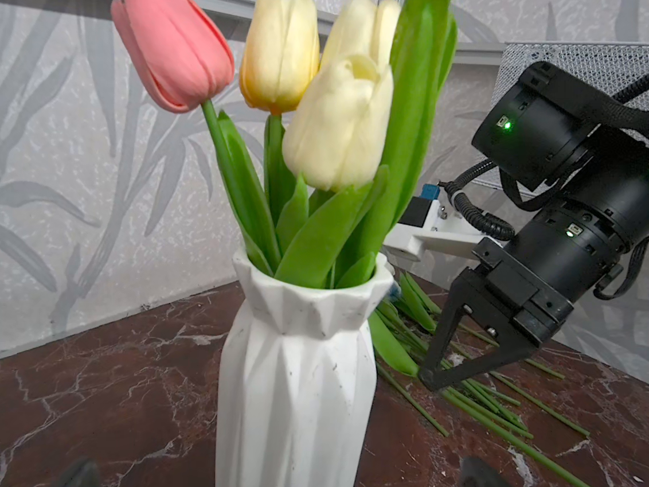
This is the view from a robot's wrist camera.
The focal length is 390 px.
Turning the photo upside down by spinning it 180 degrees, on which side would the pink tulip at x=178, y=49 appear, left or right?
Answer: right
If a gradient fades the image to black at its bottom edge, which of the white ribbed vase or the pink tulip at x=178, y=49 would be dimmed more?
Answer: the white ribbed vase
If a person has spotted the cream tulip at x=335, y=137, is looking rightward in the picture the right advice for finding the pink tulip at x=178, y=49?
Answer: no
